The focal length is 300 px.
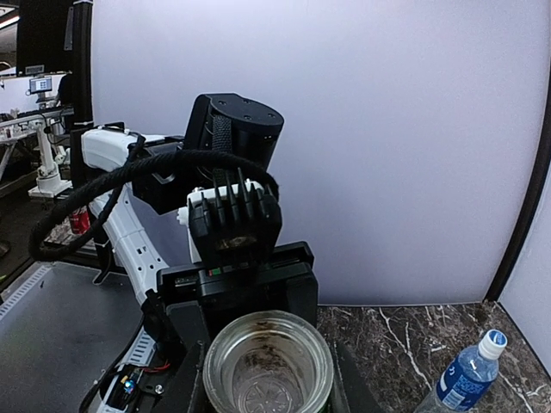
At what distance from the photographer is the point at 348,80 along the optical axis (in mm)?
469

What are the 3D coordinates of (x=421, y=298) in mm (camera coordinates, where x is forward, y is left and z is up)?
(640, -382, -225)

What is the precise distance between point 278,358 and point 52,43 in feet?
2.583

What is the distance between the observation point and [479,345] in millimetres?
257

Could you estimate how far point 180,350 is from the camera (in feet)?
1.362

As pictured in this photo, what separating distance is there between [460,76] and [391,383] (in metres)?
0.573

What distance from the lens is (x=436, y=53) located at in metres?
0.432

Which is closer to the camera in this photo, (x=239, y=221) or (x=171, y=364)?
(x=239, y=221)

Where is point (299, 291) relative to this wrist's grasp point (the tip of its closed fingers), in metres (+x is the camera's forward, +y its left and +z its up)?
(0.072, -0.018, 0.003)

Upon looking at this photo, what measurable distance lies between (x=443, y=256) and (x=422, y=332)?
0.187 meters

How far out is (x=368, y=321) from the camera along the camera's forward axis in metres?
0.554

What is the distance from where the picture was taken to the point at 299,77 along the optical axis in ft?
1.553

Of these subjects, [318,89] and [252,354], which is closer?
[252,354]

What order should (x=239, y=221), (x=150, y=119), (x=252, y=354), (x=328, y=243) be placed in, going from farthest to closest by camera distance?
(x=328, y=243) > (x=150, y=119) > (x=239, y=221) > (x=252, y=354)

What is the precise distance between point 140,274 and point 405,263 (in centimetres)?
53.6

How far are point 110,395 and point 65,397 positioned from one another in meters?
0.081

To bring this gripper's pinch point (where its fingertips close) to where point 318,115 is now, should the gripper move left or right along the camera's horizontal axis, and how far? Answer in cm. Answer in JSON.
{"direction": "right", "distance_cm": 9.1}

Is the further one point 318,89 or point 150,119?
point 150,119

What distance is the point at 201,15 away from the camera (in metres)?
0.434

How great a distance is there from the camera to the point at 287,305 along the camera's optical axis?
165mm

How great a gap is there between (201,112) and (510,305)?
0.829m

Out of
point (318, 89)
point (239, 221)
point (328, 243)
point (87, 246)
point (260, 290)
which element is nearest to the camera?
point (239, 221)

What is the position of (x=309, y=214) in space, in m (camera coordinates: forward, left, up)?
(0.572, -0.082, -0.014)

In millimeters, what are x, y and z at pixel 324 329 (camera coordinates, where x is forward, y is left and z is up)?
(532, -110, -238)

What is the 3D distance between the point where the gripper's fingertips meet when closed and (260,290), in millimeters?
75

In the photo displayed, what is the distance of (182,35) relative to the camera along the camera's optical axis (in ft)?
1.479

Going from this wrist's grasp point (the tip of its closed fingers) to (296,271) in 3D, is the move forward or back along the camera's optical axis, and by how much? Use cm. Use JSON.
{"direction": "forward", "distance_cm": 7.9}
